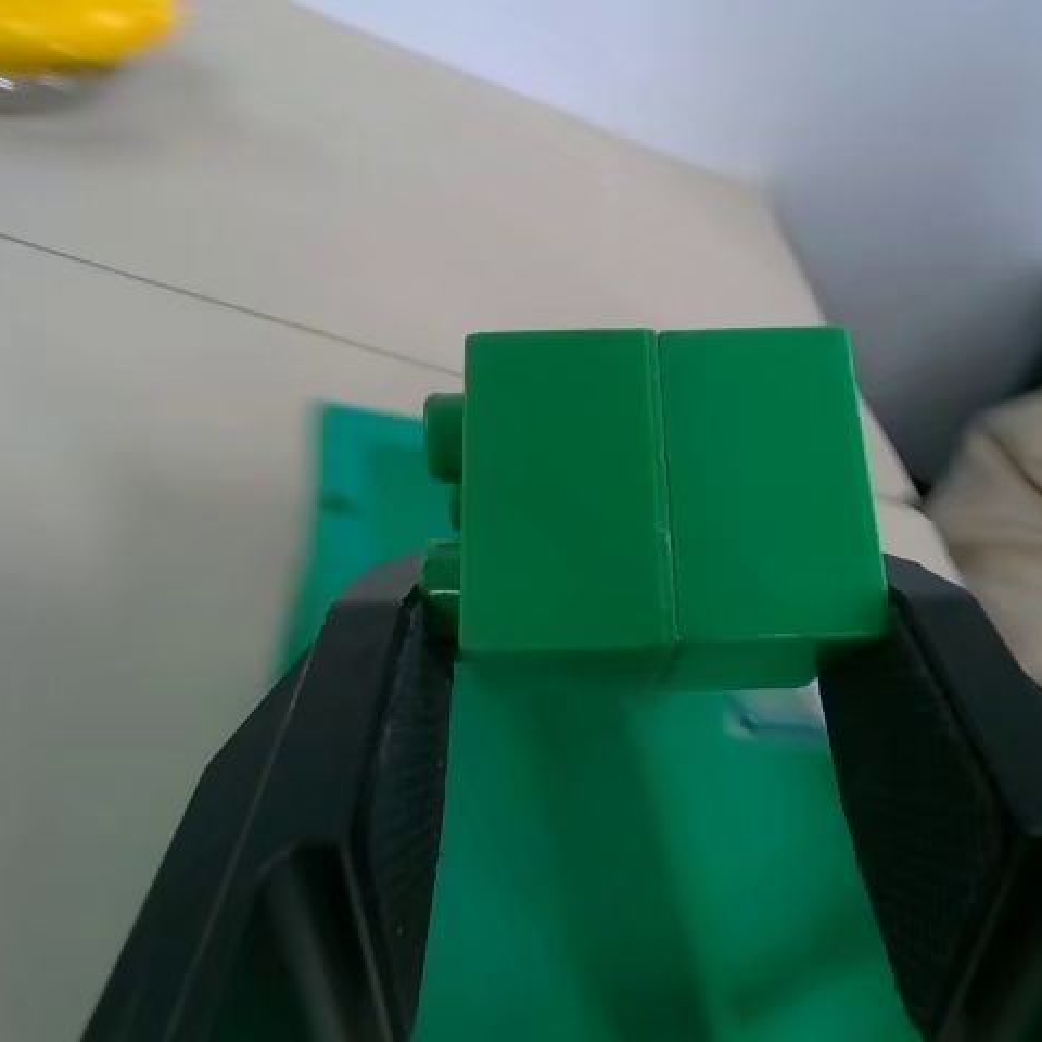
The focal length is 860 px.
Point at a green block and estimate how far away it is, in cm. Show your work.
Position in the image: (771, 515)
Opposite edges: (768, 331), (780, 684)
Apparent size = √((780 − 768)² + (684 − 331)²) = 353 px
Real size ≈ 3.6 cm
Distance from the camera = focal length × real size ÷ apparent size = 860 × 3.6 ÷ 353 = 8.8 cm
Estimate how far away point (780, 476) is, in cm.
8.1
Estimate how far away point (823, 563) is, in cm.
7.8
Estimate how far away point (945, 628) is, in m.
0.07
